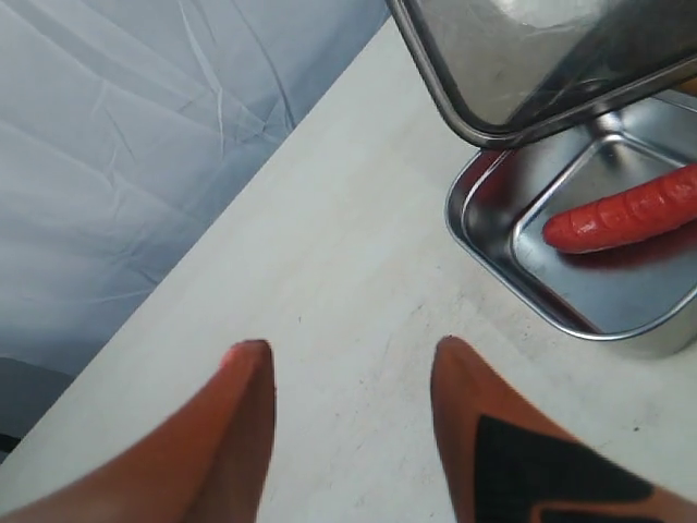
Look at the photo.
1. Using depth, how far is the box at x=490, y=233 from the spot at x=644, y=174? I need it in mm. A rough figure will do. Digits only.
94
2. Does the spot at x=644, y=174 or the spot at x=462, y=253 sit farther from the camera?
spot at x=462, y=253
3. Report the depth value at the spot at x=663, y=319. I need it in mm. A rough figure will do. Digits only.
218
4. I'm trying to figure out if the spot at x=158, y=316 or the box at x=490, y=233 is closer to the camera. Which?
box at x=490, y=233
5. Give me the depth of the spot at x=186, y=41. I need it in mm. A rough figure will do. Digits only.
574
